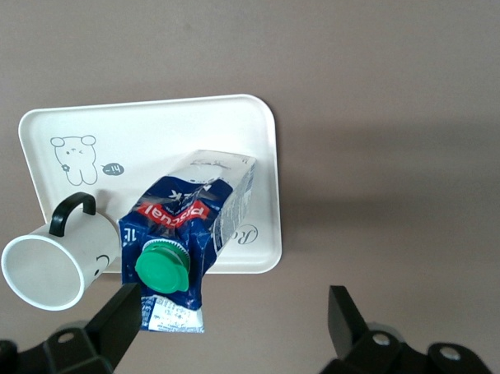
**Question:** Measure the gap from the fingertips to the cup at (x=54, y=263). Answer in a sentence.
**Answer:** Distance from the claw tips to the cup at (x=54, y=263) is estimated at 33.0 centimetres.

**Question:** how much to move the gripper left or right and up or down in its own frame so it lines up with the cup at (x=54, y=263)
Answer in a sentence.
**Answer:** The in-plane displacement from the gripper axis to the cup at (x=54, y=263) amounts to 23.7 centimetres to the left and 7.1 centimetres down.

